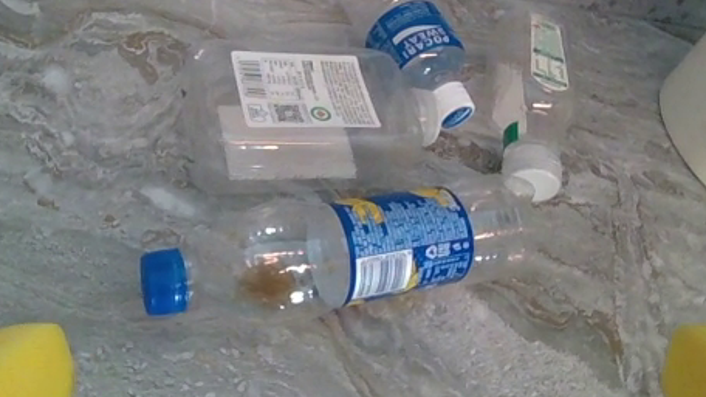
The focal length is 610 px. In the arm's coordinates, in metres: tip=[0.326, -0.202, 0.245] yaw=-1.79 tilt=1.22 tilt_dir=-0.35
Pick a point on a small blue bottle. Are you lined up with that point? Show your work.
Small blue bottle: pixel (415, 45)
Where the gripper would land if lowered straight down: below the picture
Error right in the picture ≈ 0.095 m
Error up in the picture ≈ 0.299 m
Picture right, in the arm's axes = (cos(yaw), sin(yaw)) = (cos(-1.79), sin(-1.79)) = (-0.217, -0.976)
Picture up, in the arm's axes = (-sin(yaw), cos(yaw)) = (0.976, -0.217)
Move = error right · picture right + error up · picture up = 0.095 · (-0.217, -0.976) + 0.299 · (0.976, -0.217) = (0.271, -0.158) m
New position = tip + move = (0.326, -0.202) + (0.271, -0.158) = (0.597, -0.360) m
Distance to move = √(0.271² + (-0.158)²) = 0.314 m
Lined up (within 0.02 m)? 0.314 ≥ 0.02, so no
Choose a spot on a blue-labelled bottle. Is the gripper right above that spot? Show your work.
Blue-labelled bottle: pixel (358, 250)
Where the gripper would land if lowered straight down: below the picture
Error right in the picture ≈ 0.057 m
Error up in the picture ≈ 0.127 m
Picture right, in the arm's axes = (cos(yaw), sin(yaw)) = (cos(-1.79), sin(-1.79)) = (-0.217, -0.976)
Picture up, in the arm's axes = (-sin(yaw), cos(yaw)) = (0.976, -0.217)
Move = error right · picture right + error up · picture up = 0.057 · (-0.217, -0.976) + 0.127 · (0.976, -0.217) = (0.112, -0.083) m
New position = tip + move = (0.326, -0.202) + (0.112, -0.083) = (0.438, -0.285) m
Distance to move = √(0.112² + (-0.083)²) = 0.139 m
Lined up (within 0.02 m)? 0.139 ≥ 0.02, so no
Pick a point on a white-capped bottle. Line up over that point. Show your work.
White-capped bottle: pixel (536, 107)
Where the gripper would land if lowered straight down: below the picture
Error right in the picture ≈ 0.196 m
Error up in the picture ≈ 0.281 m
Picture right, in the arm's axes = (cos(yaw), sin(yaw)) = (cos(-1.79), sin(-1.79)) = (-0.217, -0.976)
Picture up, in the arm's axes = (-sin(yaw), cos(yaw)) = (0.976, -0.217)
Move = error right · picture right + error up · picture up = 0.196 · (-0.217, -0.976) + 0.281 · (0.976, -0.217) = (0.232, -0.252) m
New position = tip + move = (0.326, -0.202) + (0.232, -0.252) = (0.558, -0.454) m
Distance to move = √(0.232² + (-0.252)²) = 0.343 m
Lined up before the move (within 0.02 m)? 0.343 ≥ 0.02, so no
